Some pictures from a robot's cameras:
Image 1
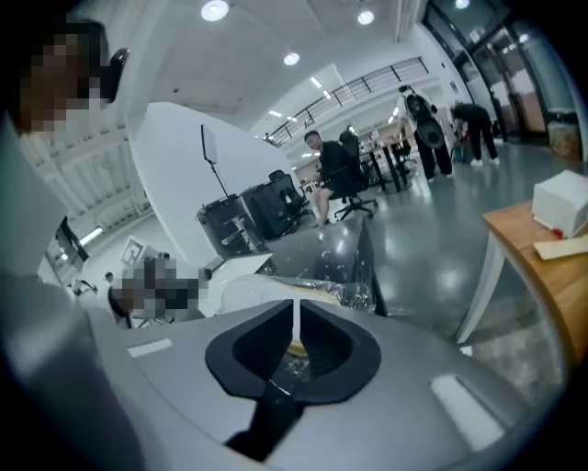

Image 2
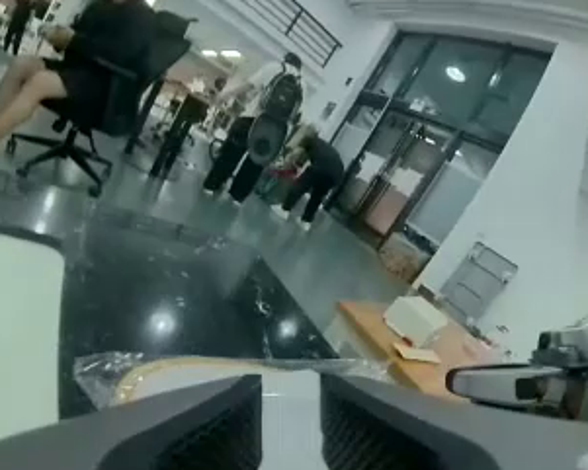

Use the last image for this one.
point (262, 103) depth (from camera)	2.24 m
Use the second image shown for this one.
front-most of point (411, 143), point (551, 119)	point (551, 119)
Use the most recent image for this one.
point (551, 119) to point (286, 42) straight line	5.20 m
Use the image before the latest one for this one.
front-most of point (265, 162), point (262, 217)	point (262, 217)
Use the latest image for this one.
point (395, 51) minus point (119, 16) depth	4.66 m
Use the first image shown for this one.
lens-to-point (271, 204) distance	2.33 m
